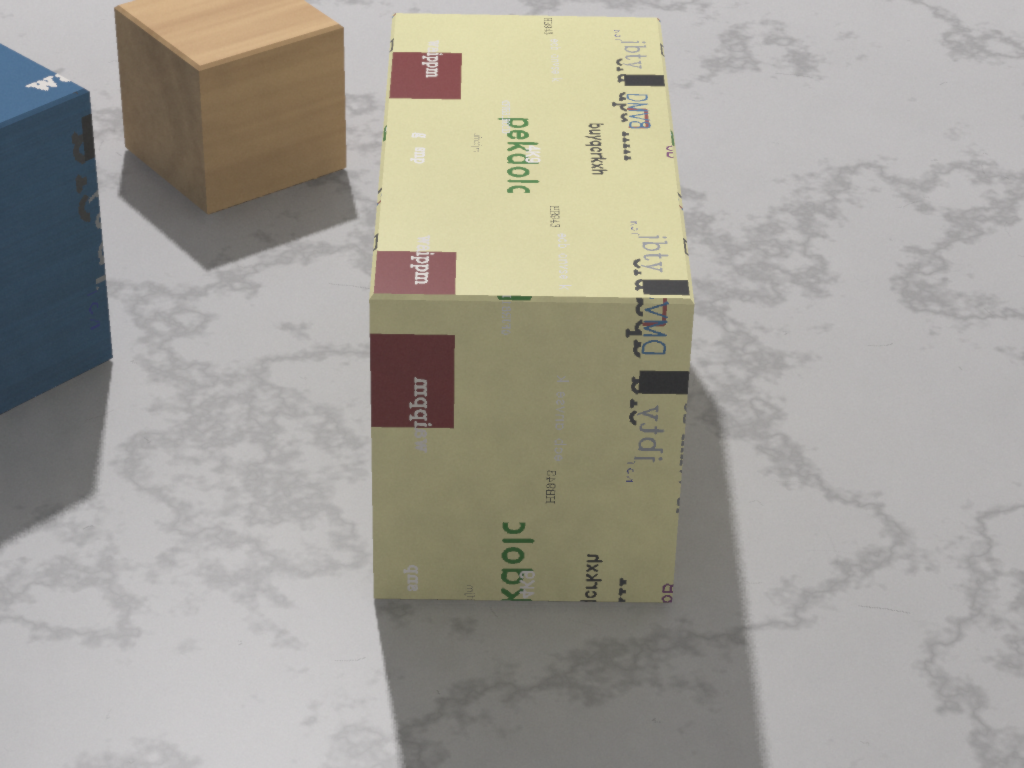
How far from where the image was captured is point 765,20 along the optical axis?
28.06 inches

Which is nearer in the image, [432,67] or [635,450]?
[635,450]

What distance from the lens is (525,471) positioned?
47.4 cm

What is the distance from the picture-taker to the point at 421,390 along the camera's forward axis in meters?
0.463

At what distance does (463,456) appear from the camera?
47.1 cm

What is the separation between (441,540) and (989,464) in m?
0.130

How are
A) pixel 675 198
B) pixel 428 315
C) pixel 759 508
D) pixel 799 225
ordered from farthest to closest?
pixel 799 225
pixel 759 508
pixel 675 198
pixel 428 315

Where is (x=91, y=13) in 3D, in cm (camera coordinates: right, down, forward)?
(-12.2, -10.7, 70.7)

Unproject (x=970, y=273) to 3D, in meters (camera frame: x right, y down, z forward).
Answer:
(0.113, -0.027, 0.600)

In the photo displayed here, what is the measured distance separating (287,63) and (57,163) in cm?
9.9

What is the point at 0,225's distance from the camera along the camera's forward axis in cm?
51.8

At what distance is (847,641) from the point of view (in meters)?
0.485

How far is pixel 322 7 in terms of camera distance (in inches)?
28.10

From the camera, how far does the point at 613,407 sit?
0.465 metres

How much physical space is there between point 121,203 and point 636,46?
154mm

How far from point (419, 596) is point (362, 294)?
0.381 feet

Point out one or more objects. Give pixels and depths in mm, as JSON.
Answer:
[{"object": "block", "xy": [232, 95], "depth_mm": 601}]

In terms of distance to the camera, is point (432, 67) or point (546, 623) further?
point (432, 67)
